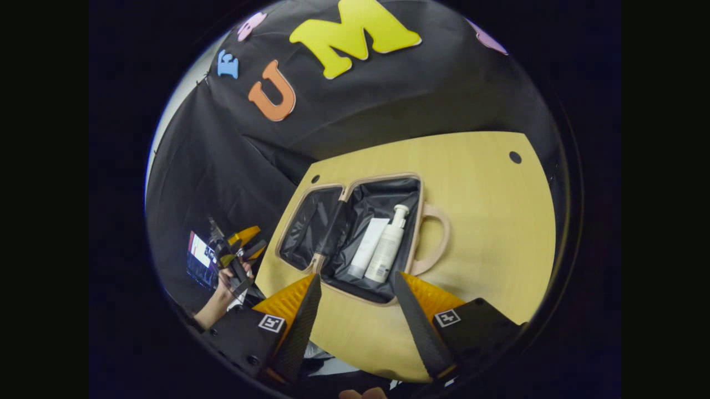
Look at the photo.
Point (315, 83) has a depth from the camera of 484 millimetres.
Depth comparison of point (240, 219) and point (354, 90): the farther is point (240, 219).
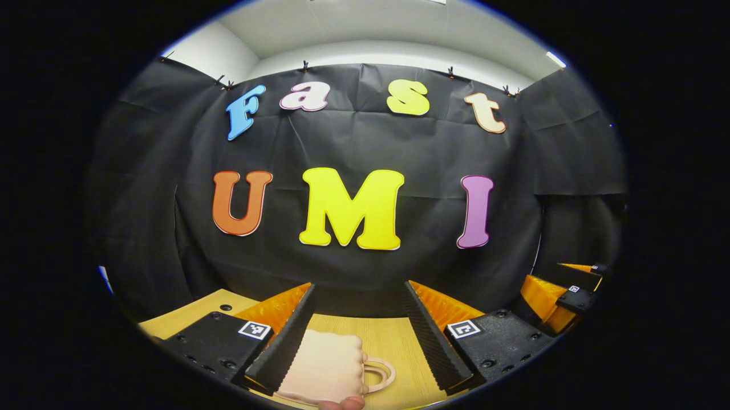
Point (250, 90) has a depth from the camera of 591 millimetres.
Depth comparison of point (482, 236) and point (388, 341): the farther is point (482, 236).
